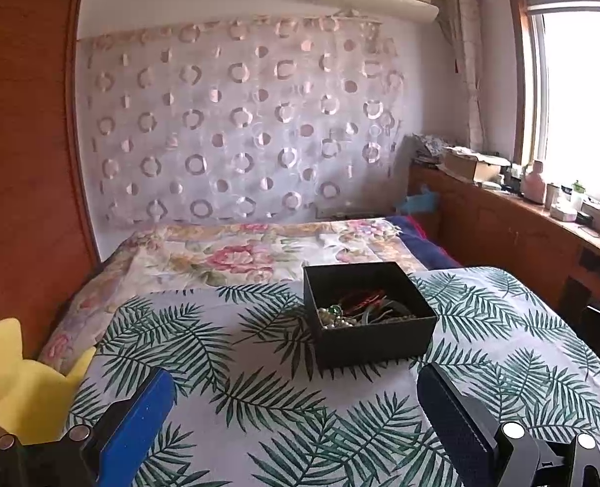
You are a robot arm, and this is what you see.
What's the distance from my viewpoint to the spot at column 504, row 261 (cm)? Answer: Close to 139 cm.
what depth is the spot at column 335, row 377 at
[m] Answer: It's about 0.29 m away.
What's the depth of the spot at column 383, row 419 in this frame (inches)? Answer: Depth: 9 in.
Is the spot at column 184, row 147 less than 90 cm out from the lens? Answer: nope
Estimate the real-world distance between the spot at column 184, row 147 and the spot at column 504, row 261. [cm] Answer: Somewhere around 212 cm.
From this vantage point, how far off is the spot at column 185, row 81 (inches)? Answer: Roughly 70 in.
